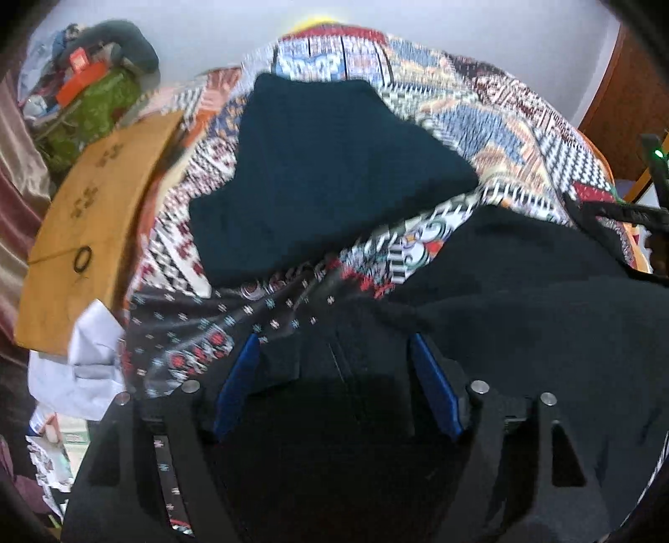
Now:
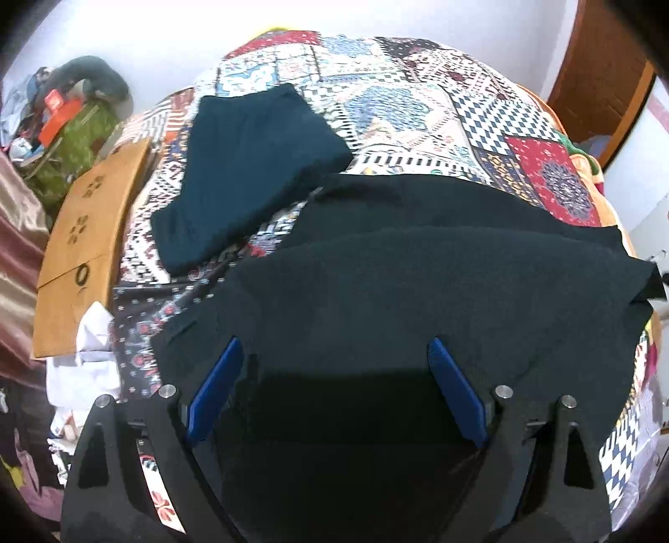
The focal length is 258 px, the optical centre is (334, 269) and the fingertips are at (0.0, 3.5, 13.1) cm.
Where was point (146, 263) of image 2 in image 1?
[179, 263]
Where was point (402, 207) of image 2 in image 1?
[552, 253]
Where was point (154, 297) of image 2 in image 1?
[187, 313]
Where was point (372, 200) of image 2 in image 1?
[526, 241]
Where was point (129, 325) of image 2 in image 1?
[152, 352]
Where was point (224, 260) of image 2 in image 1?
[294, 278]
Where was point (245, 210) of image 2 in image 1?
[341, 219]
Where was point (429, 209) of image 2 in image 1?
[573, 261]
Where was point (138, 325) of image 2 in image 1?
[167, 354]
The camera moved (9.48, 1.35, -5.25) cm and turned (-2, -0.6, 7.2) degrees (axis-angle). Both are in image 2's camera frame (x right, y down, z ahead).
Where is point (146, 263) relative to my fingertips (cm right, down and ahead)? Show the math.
In image 1: (179, 263)
Lens distortion: too large to triangulate
Depth ≈ 25.2 cm
Right of the camera ≈ -22.9 cm
Down from the camera ≈ -0.7 cm
Offset = (right, down, depth) − fingertips = (-22.9, -0.7, 25.2) − (0.0, 3.5, 13.1) = (-22.9, -4.2, 12.1) cm
Would the fingertips close on that exact spot? no
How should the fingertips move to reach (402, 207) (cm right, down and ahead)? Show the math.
In image 1: (552, 253)
Lens distortion: too large to triangulate
Depth ≈ 16.7 cm
Right of the camera ≈ 4.6 cm
Down from the camera ≈ -4.2 cm
Offset = (right, down, depth) − fingertips = (4.6, -4.2, 16.7) − (0.0, 3.5, 13.1) = (4.6, -7.7, 3.6) cm
Would the fingertips close on that exact spot? no
